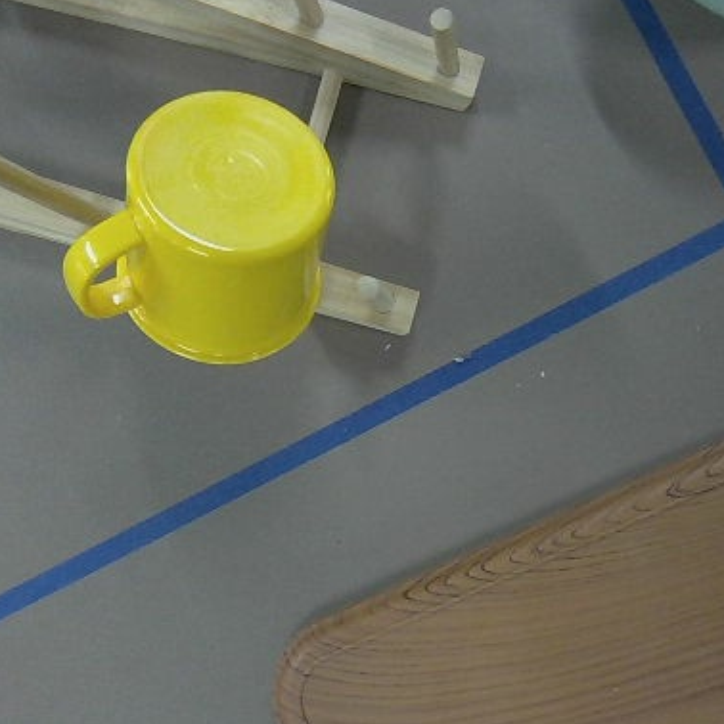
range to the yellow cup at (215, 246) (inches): 11
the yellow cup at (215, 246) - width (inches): 3
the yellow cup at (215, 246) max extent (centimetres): 10
